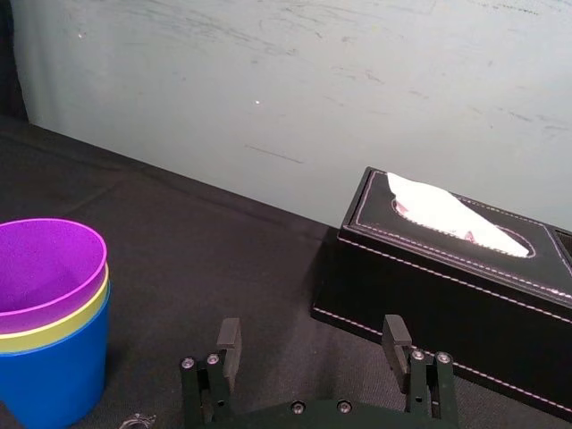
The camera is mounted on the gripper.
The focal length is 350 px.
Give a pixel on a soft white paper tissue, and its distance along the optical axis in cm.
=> (447, 214), 28 cm
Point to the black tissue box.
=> (429, 278)
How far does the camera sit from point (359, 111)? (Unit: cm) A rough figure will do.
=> 59
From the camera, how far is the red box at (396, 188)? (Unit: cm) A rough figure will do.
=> not in the image
